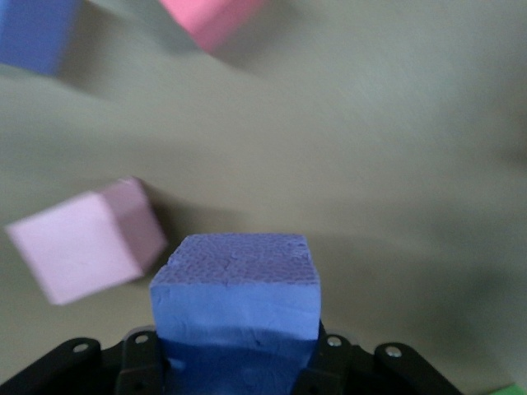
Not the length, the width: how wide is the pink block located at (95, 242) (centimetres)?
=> 6
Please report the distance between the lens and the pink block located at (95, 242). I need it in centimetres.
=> 19
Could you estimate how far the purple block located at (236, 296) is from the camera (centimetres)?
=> 11
